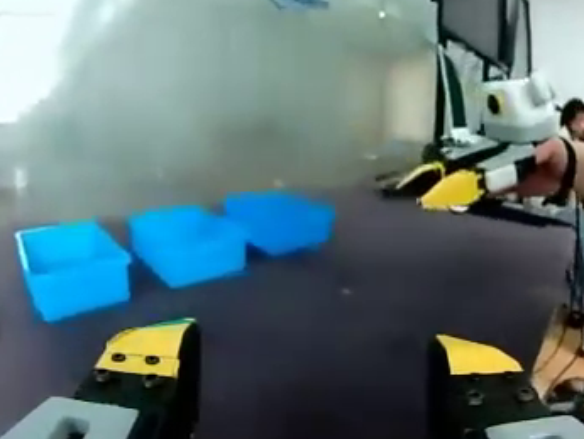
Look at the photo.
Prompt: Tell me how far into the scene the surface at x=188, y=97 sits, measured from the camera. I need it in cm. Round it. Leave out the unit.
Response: 71

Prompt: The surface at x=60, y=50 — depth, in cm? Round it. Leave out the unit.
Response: 50

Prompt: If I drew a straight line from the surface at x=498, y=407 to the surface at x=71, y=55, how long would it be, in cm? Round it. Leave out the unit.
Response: 72

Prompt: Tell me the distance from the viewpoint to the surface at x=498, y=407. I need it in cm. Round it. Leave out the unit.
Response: 7

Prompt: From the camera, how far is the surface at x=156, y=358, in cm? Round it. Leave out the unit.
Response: 8

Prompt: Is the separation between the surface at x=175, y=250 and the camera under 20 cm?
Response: no

